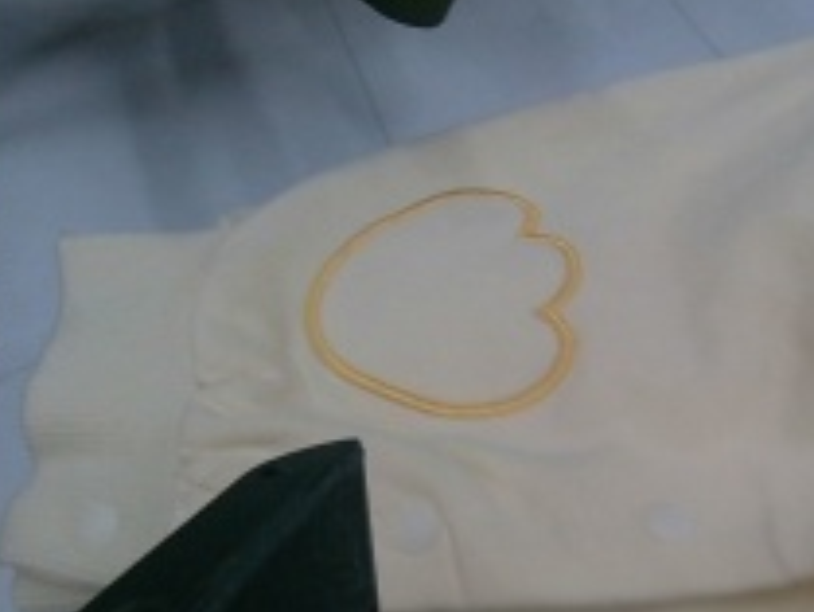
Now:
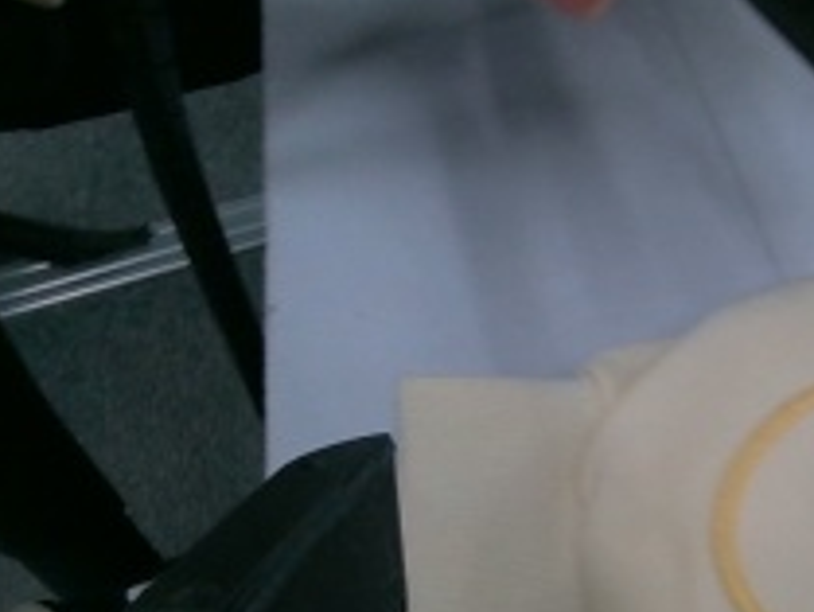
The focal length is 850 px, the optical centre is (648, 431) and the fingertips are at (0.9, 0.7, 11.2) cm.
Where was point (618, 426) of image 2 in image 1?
[230, 246]
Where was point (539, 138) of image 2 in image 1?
[210, 90]
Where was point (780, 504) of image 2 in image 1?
[355, 290]
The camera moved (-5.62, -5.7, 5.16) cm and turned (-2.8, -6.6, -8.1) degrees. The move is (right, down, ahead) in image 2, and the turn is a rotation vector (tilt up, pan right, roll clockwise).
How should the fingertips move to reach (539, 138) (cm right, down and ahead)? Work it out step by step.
In image 1: (210, 90)
Lens distortion: small
Corrected for the turn = (210, 90) rotated by (2.8, 6.6, 8.1) degrees = (372, 8)
Shift in x = 372 - 539 = -167 px
Pixels from centre = 372 - 648 = -276 px
Depth = (focal length · move right - pixels from centre · move ahead) / shift = (850 · (-5.62) - (-276) · 5.16) / (-167) = (-4777 - (-1424.16)) / (-167) = -3352.84 / (-167) = 20.1 cm
Right of the camera = (x - centre x) · depth / focal length = (539 - 648) · 20.1 / 850 = -2.6 cm
Down from the camera = (y - centre y) · depth / focal length = (138 - 431) · 20.1 / 850 = -6.9 cm
Offset = (right, down, depth) - fingertips = (-2.6, -6.9, 20.1) - (0.9, 0.7, 11.2) = (-3.5, -7.6, 8.9) cm
If I closed now, would that point be between the fingertips? no
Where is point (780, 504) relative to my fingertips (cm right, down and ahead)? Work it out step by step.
In image 1: (355, 290)
Lens distortion: small
Corrected for the turn = (355, 290) rotated by (2.8, 6.6, 8.1) degrees = (483, 220)
Shift in x = 483 - 780 = -297 px
Pixels from centre = 483 - 648 = -165 px
Depth = (focal length · move right - pixels from centre · move ahead) / shift = (850 · (-5.62) - (-165) · 5.16) / (-297) = (-4777 - (-851.4)) / (-297) = -3925.6 / (-297) = 13.2 cm
Right of the camera = (x - centre x) · depth / focal length = (780 - 648) · 13.2 / 850 = 2.0 cm
Down from the camera = (y - centre y) · depth / focal length = (504 - 431) · 13.2 / 850 = 1.1 cm
Offset = (right, down, depth) - fingertips = (2.0, 1.1, 13.2) - (0.9, 0.7, 11.2) = (1.1, 0.4, 2.0) cm
If I closed now, would that point be between the fingertips? no
